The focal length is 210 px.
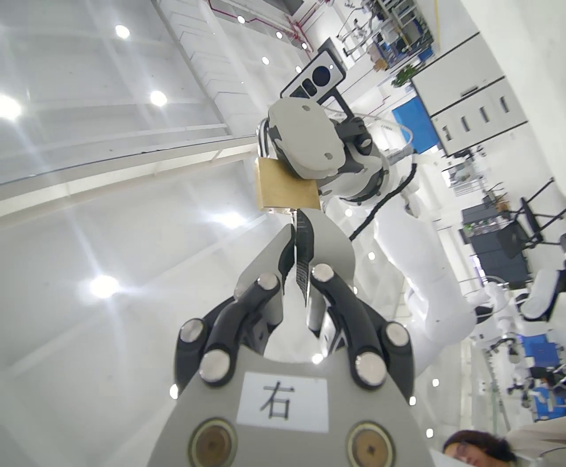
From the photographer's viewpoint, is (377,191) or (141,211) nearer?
(377,191)

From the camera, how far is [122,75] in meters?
2.629

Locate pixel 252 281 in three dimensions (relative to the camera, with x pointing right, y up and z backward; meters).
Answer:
(-0.014, -0.024, -0.089)

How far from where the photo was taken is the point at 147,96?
292.5cm

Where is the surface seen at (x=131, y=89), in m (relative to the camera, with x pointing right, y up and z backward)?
(-2.115, 1.841, -2.740)

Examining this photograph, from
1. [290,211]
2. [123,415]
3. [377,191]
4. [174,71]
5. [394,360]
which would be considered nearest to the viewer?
[394,360]

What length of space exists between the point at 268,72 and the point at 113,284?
4.906 meters

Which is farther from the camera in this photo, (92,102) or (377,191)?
(92,102)

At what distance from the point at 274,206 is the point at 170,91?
414.5 cm

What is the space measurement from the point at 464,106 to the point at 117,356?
12.334ft

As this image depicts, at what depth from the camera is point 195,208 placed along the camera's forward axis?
3.030 m

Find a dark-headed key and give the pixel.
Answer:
(295,219)

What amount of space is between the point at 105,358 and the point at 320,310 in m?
2.864

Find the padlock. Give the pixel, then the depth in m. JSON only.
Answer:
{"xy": [285, 188], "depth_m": 0.128}

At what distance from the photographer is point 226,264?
3177 millimetres

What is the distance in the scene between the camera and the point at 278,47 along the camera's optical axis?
4568 millimetres

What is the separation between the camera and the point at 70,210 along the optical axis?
2.010m

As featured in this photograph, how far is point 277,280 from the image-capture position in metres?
0.085

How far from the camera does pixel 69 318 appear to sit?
1.826 m
